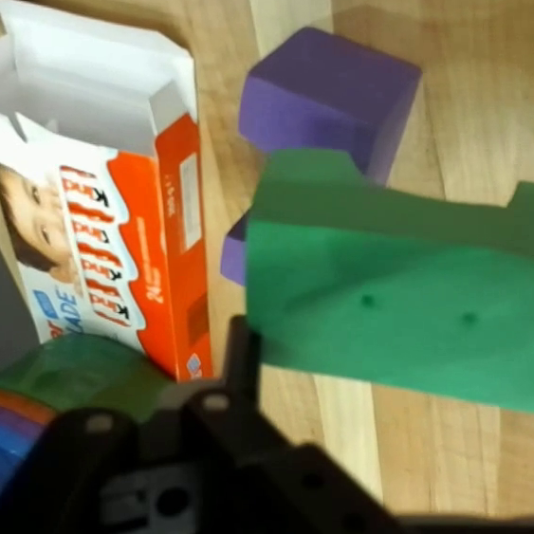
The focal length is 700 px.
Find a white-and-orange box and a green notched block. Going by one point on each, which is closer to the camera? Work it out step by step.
White-and-orange box: pixel (82, 82), depth ≈ 25.0 cm
Green notched block: pixel (427, 295), depth ≈ 13.6 cm
Compare the depths: 13.6 < 25.0
Closer: green notched block
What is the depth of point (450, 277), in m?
0.133
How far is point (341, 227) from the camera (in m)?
0.134
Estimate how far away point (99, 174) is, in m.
0.241
